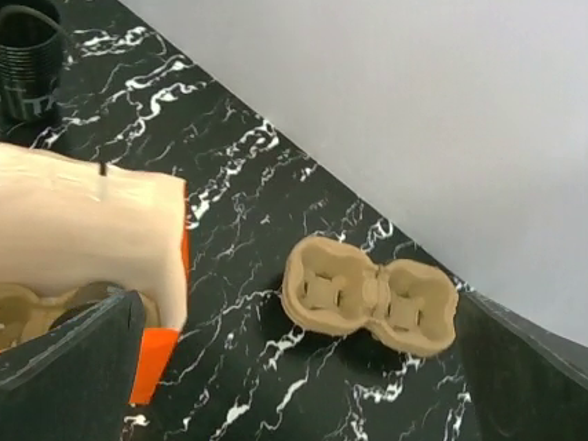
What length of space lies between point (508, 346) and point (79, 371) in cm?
8.6

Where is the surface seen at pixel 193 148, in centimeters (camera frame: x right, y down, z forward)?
(-13.4, -9.6, 72.5)

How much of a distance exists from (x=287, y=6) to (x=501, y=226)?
1.216 feet

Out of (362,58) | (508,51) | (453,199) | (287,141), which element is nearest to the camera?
(508,51)

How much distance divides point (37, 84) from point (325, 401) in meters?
0.483

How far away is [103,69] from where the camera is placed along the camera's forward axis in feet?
2.434

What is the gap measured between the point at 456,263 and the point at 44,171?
553 millimetres

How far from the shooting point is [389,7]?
0.562 metres

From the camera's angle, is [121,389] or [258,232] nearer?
[121,389]

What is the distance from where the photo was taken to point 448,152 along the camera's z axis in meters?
0.635

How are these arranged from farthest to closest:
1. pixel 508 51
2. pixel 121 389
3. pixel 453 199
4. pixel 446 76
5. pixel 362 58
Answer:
pixel 453 199, pixel 362 58, pixel 446 76, pixel 508 51, pixel 121 389

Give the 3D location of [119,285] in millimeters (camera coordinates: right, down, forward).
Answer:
(-177, 66, 548)

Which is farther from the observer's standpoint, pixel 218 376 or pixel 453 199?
pixel 453 199

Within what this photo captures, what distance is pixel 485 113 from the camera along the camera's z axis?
22.62 inches

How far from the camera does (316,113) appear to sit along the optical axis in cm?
72.2

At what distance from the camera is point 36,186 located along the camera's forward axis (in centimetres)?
39.2

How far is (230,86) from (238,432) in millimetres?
474

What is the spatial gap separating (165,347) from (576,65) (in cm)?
43.1

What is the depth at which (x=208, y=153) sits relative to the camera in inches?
28.67

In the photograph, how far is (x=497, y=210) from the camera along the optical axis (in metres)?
0.646

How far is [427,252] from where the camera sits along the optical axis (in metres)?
0.765

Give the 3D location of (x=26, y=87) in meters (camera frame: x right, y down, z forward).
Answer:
(-0.297, -0.147, 0.604)

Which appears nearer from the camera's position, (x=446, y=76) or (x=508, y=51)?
(x=508, y=51)
